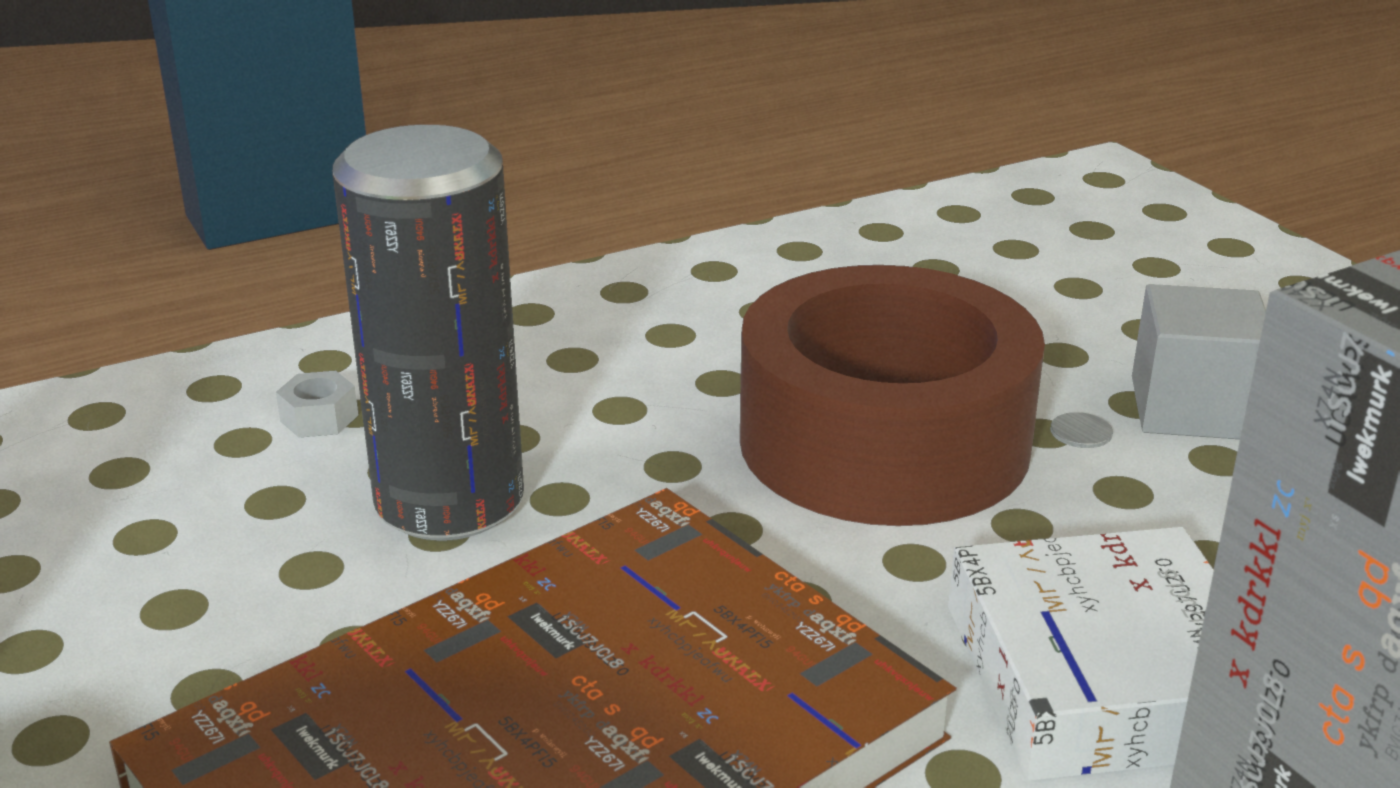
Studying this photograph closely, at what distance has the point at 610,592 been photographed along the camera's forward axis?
1.645 ft

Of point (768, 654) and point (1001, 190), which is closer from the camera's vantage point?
point (768, 654)

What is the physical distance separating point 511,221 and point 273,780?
2216 millimetres

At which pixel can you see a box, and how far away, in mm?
(1085, 644), 471 mm

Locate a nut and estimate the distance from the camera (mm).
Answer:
[317,404], 610 mm

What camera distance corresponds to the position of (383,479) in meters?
0.549

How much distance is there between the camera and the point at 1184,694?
17.82 inches

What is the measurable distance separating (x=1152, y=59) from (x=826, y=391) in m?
2.954

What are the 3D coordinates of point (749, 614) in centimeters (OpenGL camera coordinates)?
(1.5, -6.7, -49.2)

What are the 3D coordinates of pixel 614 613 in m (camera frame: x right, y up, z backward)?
(-0.026, -0.067, -0.492)

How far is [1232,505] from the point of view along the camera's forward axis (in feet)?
1.246

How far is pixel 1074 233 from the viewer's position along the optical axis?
774mm

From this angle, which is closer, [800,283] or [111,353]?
[800,283]

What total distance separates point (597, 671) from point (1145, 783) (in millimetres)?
159

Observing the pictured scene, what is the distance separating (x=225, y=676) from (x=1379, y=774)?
326mm

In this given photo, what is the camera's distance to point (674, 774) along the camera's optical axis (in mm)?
433

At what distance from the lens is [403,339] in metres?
0.514

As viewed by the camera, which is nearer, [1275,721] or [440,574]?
[1275,721]

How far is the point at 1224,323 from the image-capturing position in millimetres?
604
